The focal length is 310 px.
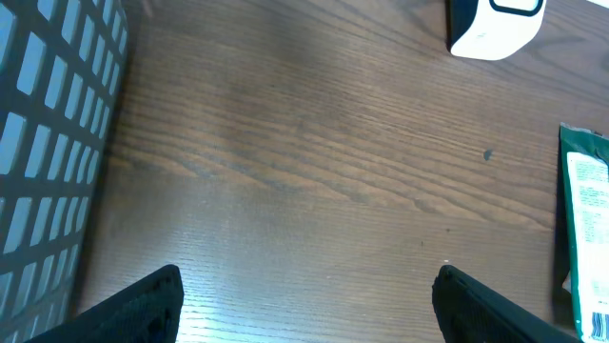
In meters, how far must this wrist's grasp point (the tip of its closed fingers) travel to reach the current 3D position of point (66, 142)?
0.173

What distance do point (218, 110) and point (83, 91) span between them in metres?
0.135

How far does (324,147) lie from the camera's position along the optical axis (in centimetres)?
33.9

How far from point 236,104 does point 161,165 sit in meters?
0.096

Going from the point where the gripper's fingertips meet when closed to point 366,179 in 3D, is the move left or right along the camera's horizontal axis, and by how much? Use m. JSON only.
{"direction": "right", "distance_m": 0.068}

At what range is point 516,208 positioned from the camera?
15.43 inches

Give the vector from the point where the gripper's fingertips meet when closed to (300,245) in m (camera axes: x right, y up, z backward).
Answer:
(-0.006, -0.043, -0.227)

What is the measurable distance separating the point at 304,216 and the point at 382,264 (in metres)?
0.103

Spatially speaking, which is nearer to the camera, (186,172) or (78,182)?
(78,182)

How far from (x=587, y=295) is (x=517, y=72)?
0.287 m

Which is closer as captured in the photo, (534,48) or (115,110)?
(115,110)

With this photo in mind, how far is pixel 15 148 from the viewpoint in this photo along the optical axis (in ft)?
0.444

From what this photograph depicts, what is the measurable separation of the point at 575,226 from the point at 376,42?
0.333 meters

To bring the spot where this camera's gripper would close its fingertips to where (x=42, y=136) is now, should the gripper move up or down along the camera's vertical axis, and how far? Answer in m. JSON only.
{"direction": "up", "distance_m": 0.051}

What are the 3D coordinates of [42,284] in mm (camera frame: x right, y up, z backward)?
(-160, -68, -184)

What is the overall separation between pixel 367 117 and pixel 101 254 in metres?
0.301

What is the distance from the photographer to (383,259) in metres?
0.343

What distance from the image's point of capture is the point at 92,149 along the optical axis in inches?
8.96

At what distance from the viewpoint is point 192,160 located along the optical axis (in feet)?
1.003

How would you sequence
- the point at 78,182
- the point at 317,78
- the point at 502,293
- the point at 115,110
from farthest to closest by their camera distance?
the point at 502,293 → the point at 317,78 → the point at 115,110 → the point at 78,182

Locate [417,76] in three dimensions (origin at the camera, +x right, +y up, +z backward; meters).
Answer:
(0.135, 0.116, -0.376)

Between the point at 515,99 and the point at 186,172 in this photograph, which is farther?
the point at 515,99

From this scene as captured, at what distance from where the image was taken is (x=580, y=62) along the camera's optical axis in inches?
17.47

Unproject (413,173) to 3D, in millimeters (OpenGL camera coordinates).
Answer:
(125, -2, -362)

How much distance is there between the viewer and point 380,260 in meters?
0.342

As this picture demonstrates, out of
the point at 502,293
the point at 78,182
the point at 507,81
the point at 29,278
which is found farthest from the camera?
the point at 507,81

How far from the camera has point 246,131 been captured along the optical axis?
32.1 cm
